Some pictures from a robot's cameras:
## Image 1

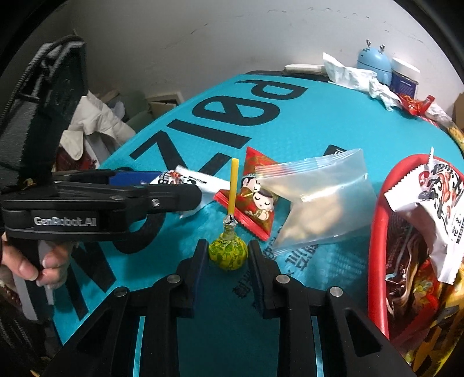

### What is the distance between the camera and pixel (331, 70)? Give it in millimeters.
259 millimeters

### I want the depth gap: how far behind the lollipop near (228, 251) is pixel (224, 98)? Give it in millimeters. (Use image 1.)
205 millimeters

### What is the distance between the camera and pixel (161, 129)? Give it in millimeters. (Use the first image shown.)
292 millimeters

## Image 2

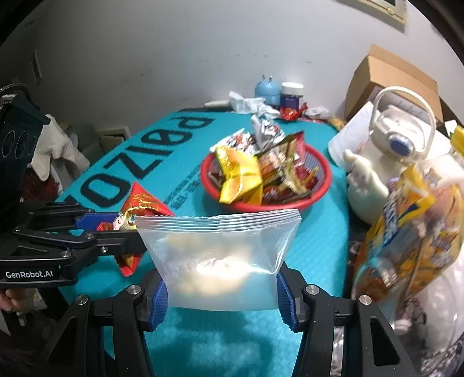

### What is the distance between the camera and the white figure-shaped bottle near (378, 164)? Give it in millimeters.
178 millimeters

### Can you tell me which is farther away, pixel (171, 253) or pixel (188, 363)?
pixel (188, 363)

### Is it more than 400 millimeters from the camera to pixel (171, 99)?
yes

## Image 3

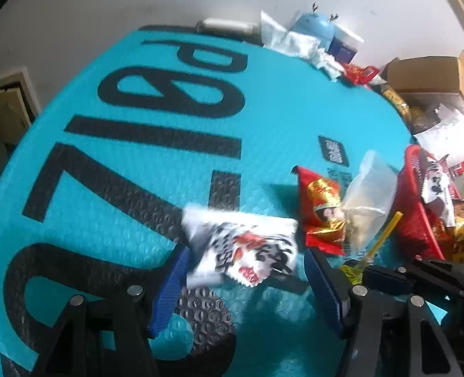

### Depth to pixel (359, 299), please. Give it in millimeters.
62 millimeters

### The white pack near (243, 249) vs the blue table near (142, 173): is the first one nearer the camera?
yes

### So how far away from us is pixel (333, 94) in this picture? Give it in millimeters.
294 millimeters

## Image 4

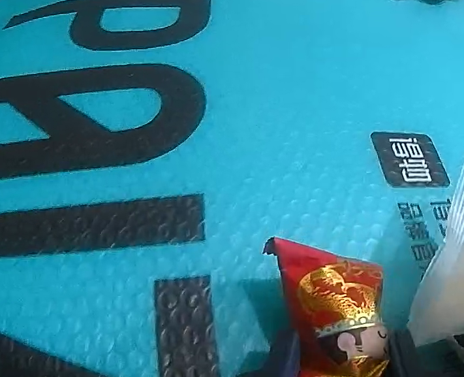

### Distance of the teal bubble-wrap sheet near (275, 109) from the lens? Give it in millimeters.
216 millimeters

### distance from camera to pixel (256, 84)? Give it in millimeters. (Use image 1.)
329 millimeters

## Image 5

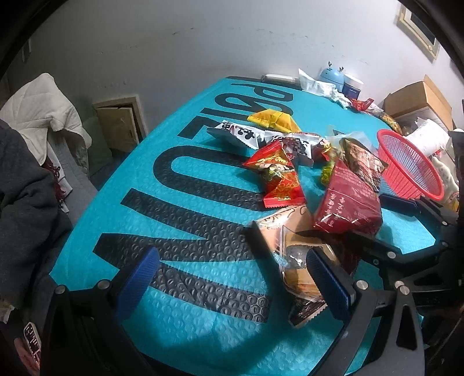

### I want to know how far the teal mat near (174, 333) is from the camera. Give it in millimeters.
103 millimeters

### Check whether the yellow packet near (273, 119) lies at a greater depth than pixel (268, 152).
yes

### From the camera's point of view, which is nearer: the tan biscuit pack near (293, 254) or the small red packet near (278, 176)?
the tan biscuit pack

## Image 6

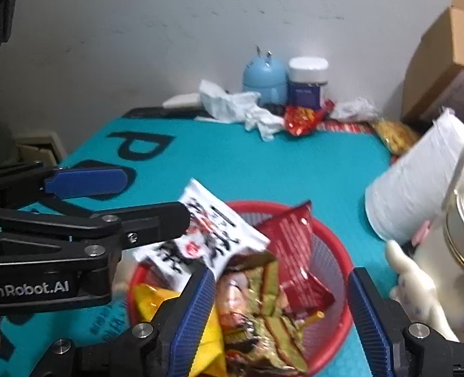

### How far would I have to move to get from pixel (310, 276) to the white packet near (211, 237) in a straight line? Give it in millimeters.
85 millimeters

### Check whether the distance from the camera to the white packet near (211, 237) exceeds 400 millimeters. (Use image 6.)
no

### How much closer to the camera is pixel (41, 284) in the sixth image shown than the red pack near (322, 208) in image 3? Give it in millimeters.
61 millimeters

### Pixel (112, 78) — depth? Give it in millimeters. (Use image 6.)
672 millimeters

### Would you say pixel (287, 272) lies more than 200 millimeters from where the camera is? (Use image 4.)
no

